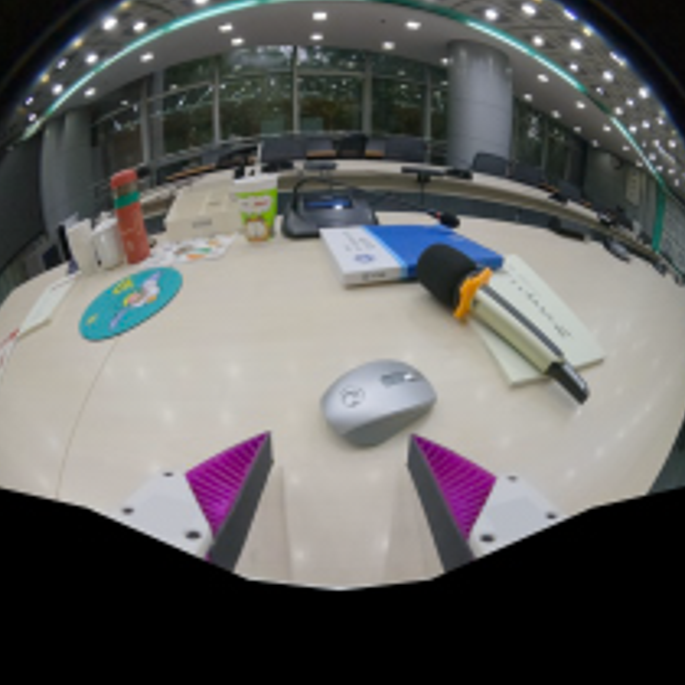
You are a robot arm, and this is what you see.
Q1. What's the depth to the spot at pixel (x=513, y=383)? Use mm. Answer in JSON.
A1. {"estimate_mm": 254}

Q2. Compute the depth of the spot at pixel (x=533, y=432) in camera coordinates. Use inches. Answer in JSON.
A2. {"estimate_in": 8.4}

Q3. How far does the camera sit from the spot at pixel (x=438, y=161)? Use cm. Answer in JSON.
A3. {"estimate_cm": 445.7}

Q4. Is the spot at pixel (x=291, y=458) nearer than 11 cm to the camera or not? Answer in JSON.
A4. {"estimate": false}

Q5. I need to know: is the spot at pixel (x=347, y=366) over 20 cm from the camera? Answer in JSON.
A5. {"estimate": true}

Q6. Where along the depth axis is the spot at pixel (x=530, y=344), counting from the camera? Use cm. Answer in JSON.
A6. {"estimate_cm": 25.9}

